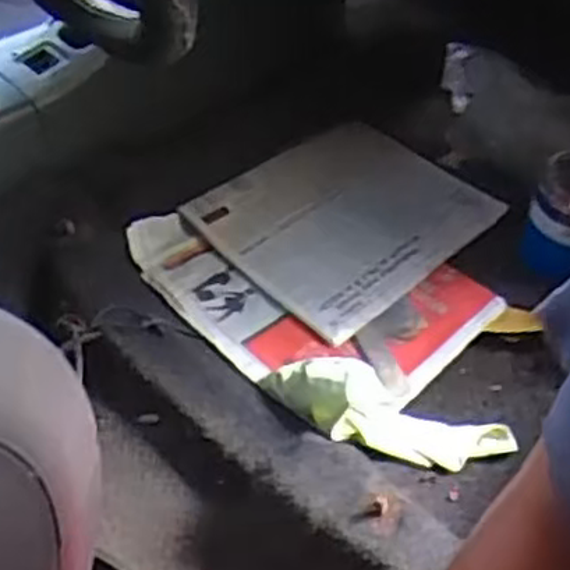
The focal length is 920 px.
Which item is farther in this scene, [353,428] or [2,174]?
[2,174]

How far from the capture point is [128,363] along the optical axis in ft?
3.221

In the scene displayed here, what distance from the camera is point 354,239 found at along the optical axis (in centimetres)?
115.2

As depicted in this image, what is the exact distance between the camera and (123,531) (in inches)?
34.74

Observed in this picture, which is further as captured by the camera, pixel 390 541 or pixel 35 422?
pixel 390 541

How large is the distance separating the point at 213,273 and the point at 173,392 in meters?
0.197

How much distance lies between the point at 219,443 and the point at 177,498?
0.207 feet

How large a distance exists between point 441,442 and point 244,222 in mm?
392

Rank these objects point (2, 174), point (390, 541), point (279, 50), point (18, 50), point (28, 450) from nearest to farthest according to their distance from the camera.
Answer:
1. point (28, 450)
2. point (390, 541)
3. point (2, 174)
4. point (18, 50)
5. point (279, 50)

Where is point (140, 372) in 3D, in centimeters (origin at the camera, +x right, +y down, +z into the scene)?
(-15.0, 9.0, 97.6)

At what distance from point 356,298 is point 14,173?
1.346 ft

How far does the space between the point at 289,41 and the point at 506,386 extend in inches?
21.35

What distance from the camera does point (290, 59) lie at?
4.085ft

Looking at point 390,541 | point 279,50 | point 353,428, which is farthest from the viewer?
point 279,50

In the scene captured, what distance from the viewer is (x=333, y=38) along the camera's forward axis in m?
1.286

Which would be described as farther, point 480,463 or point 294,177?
point 294,177

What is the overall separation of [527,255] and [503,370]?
181 millimetres

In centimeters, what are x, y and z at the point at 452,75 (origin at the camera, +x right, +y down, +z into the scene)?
(25.6, -31.9, 137.9)

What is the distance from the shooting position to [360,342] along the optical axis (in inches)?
41.63

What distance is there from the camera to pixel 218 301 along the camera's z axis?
107.4cm

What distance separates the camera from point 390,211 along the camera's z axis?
3.949 feet

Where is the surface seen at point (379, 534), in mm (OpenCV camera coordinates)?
(79, 206, 794)

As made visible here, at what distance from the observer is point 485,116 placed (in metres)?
1.323
